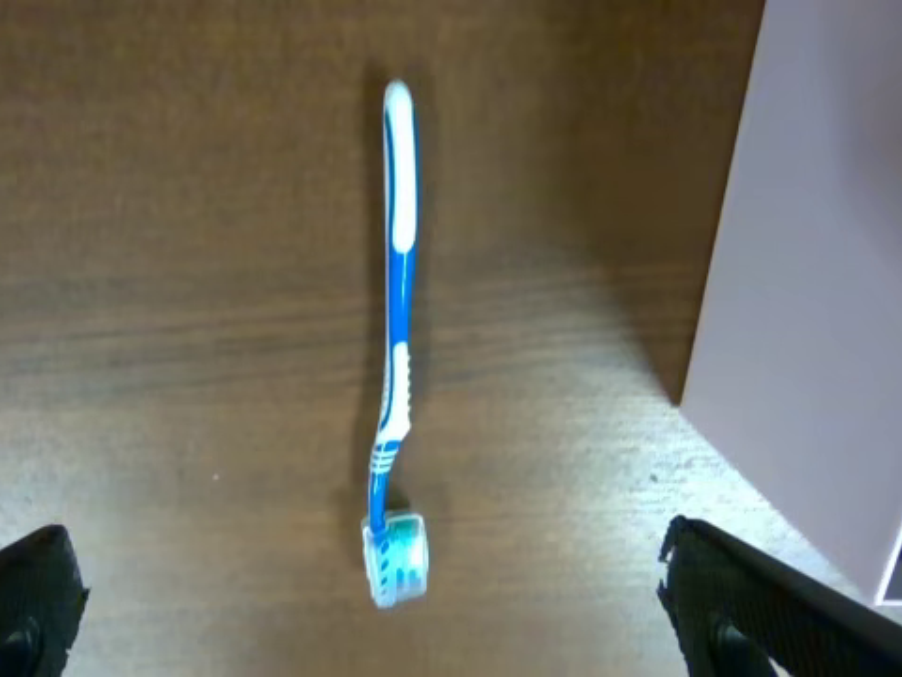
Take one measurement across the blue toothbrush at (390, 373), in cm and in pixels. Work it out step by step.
True size: about 18.4 cm
Opposite edges: (383, 100), (397, 602)
Apparent size = sqrt((397 - 383)^2 + (602 - 100)^2) = 502 px
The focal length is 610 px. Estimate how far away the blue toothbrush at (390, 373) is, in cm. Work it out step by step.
Depth = focal length * true size / apparent size = 610 * 18.4 / 502 = 22.4 cm
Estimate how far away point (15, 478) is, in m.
0.232
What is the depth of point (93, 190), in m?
0.193
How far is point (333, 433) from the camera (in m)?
0.228
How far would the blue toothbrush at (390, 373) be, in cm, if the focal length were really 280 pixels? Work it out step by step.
Depth = focal length * true size / apparent size = 280 * 18.4 / 502 = 10.3 cm
